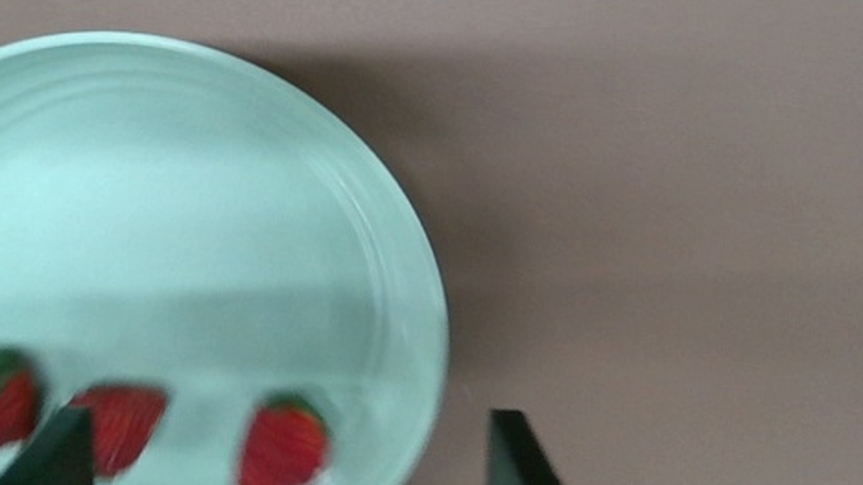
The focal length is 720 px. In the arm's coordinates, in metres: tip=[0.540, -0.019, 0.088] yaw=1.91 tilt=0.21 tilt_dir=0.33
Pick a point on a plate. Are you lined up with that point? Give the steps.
Plate: at (139, 142)
Where the gripper would land: (307, 270)
Offset right in the picture ~ -0.053 m
Offset up in the picture ~ 0.045 m
Picture right, in the arm's axes = (cos(yaw), sin(yaw)) = (cos(1.91), sin(1.91)) = (-0.333, 0.943)
Picture up, in the arm's axes = (-sin(yaw), cos(yaw)) = (-0.943, -0.333)
Move = offset right * picture right + offset up * picture up = -0.053 * (-0.333, 0.943) + 0.045 * (-0.943, -0.333) = (-0.025, -0.065) m
Goal = tip + move = (0.540, -0.019) + (-0.025, -0.065) = (0.515, -0.084) m
Distance to move = sqrt((-0.025)**2 + (-0.065)**2) = 0.070 m
Lined up (within 0.02 m)? 0.070 >= 0.02, so no
